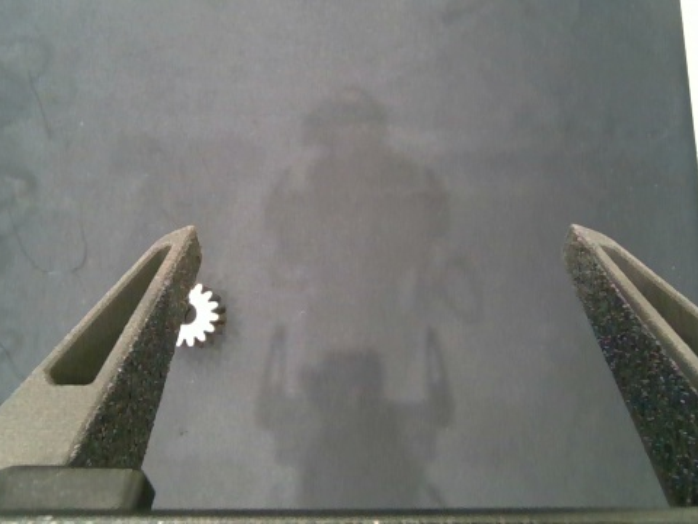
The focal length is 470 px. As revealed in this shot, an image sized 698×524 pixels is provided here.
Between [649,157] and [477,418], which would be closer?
[477,418]

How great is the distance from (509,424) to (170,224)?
279 mm

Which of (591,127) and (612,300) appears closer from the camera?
(612,300)

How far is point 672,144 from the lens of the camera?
0.369 m

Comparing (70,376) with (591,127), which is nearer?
(70,376)

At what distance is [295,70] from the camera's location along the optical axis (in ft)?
1.197

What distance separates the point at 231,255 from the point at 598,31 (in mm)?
341

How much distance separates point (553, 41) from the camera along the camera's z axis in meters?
0.379

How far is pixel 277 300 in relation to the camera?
0.336 m

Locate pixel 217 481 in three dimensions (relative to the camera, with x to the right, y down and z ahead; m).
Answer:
(-0.089, 0.147, 0.314)

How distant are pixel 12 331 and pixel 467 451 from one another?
32.8 cm

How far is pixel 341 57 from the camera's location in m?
0.369

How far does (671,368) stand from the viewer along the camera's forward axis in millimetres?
84

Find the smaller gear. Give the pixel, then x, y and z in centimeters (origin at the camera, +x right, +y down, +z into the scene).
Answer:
[199,315], at (-9.8, 3.5, 30.7)

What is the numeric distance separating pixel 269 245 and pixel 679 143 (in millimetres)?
325

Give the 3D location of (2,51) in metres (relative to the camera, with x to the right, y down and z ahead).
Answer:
(-0.269, -0.163, 0.357)

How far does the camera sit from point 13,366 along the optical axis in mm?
320

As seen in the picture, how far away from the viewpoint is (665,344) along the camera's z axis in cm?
8.7
